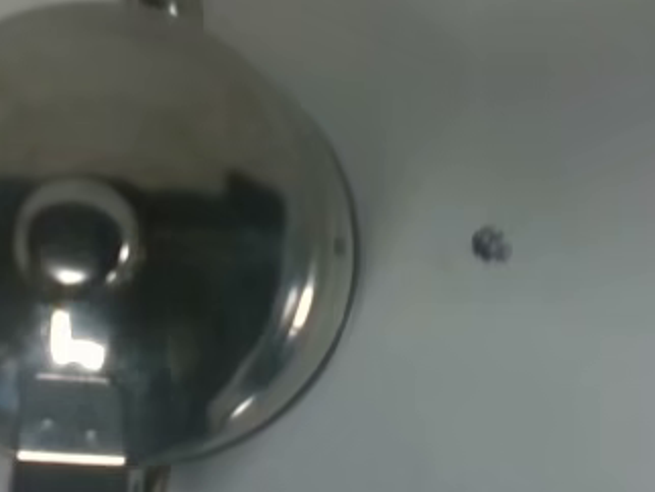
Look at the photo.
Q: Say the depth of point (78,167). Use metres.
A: 0.181 m.
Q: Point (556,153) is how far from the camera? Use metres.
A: 0.289 m.
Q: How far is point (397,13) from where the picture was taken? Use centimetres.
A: 28.9 cm.
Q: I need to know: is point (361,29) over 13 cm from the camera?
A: Yes.
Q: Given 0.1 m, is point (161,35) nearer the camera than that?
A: No.
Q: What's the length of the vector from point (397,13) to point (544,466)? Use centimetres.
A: 11.1 cm.
